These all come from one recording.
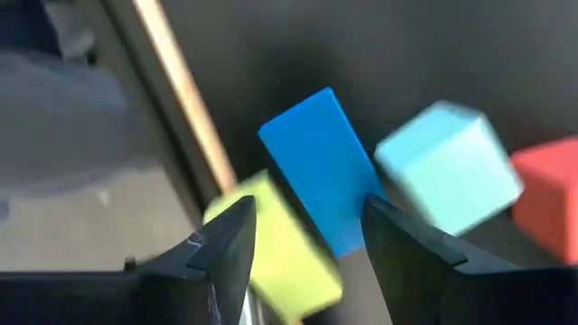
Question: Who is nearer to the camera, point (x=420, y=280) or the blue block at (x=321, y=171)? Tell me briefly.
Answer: Pretty sure it's point (x=420, y=280).

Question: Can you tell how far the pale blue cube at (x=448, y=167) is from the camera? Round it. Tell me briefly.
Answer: 9 centimetres, roughly.

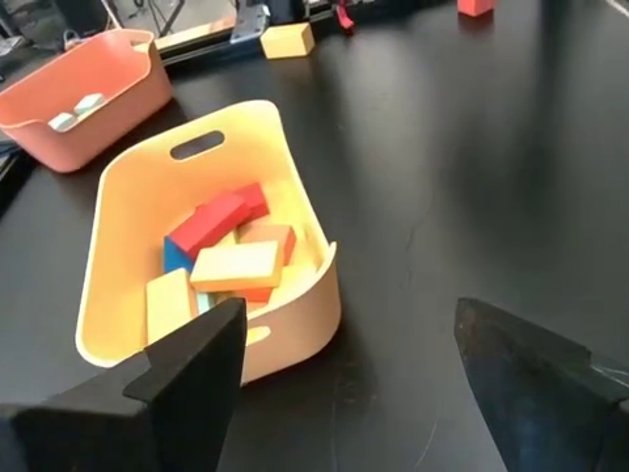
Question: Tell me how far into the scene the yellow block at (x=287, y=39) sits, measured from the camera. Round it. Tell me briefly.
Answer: Around 54 centimetres.

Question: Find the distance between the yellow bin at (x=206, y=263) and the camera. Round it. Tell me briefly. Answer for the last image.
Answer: Its depth is about 29 centimetres.

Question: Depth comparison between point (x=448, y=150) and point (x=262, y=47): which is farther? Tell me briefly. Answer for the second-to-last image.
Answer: Looks like point (x=262, y=47).

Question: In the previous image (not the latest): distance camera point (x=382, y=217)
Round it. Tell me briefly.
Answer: 9 centimetres or so.

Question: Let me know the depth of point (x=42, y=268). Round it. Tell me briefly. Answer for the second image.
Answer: Its depth is about 40 centimetres.

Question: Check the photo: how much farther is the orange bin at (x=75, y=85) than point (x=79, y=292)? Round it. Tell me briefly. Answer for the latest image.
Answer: 23 centimetres farther.

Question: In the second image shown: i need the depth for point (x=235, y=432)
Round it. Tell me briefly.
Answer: I'd say 24 centimetres.

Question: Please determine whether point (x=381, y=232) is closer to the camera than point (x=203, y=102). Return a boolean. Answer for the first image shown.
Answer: True

